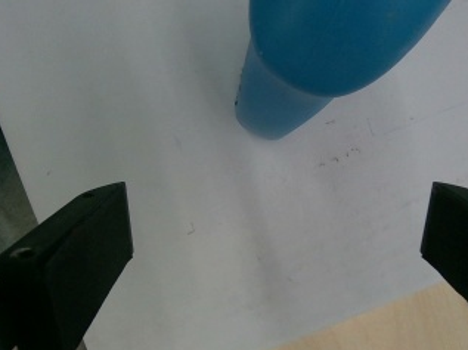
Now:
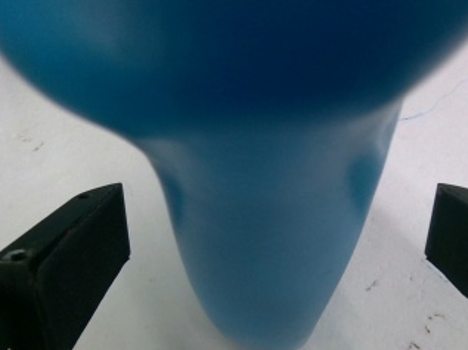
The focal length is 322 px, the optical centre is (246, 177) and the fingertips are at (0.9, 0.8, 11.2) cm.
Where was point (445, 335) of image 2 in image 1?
[354, 160]
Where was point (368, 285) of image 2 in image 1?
[328, 121]
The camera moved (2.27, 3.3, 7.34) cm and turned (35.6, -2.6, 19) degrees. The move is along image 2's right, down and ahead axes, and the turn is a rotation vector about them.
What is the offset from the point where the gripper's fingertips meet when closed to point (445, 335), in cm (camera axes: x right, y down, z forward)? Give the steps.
Match in image 1: (354, 160)
Lens distortion: small
With the camera's turn undone = (354, 160) rotated by (-35.6, 2.6, -19) degrees = (411, 332)
Shift in x = 411 − 445 = -34 px
Pixels from centre = 411 − 246 = 165 px
Depth = (focal length × move right − pixels from centre × move ahead) ÷ shift = (322 × 2.27 − 165 × 7.34) ÷ (-34) = (730.94 − 1211.1) ÷ (-34) = -480.16 ÷ (-34) = 14.1 cm
Right of the camera = (x − centre x) × depth ÷ focal length = (445 − 246) × 14.1 ÷ 322 = 8.7 cm
Down from the camera = (y − centre y) × depth ÷ focal length = (335 − 177) × 14.1 ÷ 322 = 6.9 cm
Offset = (right, down, depth) − fingertips = (8.7, 6.9, 14.1) − (0.9, 0.8, 11.2) = (7.8, 6.1, 2.9) cm
Between the fingers? no
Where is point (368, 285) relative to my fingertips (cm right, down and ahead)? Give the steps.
Match in image 1: (328, 121)
Lens distortion: small, but there's too little parallax to triangulate reliably
Depth by eye ≈ 14.7 cm
Right of the camera = (x − centre x) × depth ÷ focal length = (368 − 246) × 14.7 ÷ 322 = 5.6 cm
Down from the camera = (y − centre y) × depth ÷ focal length = (285 − 177) × 14.7 ÷ 322 = 4.9 cm
Offset = (right, down, depth) − fingertips = (5.6, 4.9, 14.7) − (0.9, 0.8, 11.2) = (4.7, 4.1, 3.5) cm
Between the fingers? no
